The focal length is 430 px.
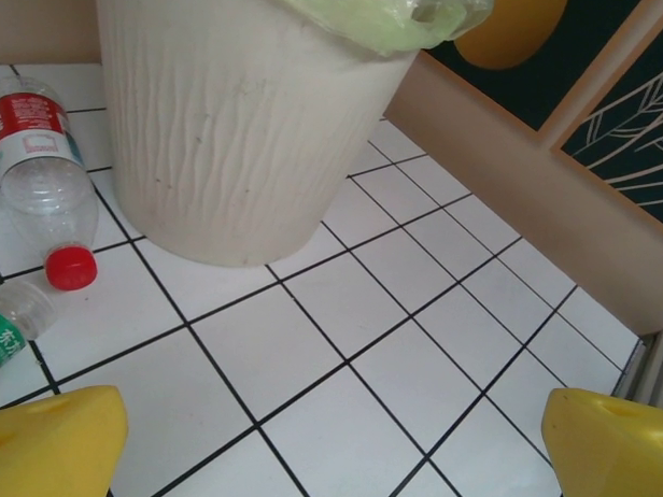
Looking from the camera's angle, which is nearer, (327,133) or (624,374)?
(327,133)

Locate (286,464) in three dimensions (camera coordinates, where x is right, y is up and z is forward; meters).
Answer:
(-0.032, -0.154, 0.301)

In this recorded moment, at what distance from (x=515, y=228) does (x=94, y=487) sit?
720mm

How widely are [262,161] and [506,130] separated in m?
0.503

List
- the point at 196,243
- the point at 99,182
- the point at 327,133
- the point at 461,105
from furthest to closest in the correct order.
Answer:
1. the point at 461,105
2. the point at 99,182
3. the point at 196,243
4. the point at 327,133

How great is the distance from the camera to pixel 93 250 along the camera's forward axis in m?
0.363

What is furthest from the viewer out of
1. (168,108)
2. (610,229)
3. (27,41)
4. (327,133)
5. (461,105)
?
(461,105)

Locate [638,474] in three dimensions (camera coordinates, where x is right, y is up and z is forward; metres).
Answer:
(0.049, -0.036, 0.068)

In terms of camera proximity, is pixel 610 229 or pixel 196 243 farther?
pixel 610 229

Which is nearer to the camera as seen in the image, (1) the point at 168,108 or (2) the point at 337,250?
(1) the point at 168,108

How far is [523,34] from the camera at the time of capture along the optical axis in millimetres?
617

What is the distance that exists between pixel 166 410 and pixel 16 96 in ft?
0.982

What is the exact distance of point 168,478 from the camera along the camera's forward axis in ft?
0.884

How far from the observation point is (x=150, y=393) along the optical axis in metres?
0.301

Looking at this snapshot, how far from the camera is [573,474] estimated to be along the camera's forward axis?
84 millimetres

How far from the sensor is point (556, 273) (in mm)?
601

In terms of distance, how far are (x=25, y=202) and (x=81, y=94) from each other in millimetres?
227

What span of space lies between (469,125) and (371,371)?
1.622 ft

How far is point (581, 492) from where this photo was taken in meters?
0.082

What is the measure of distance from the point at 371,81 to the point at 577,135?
0.460 metres

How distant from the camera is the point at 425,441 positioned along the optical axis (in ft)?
1.154

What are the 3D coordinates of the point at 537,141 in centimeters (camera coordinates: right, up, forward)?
(31.3, 16.2, 64.6)

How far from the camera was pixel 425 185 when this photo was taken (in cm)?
63.6
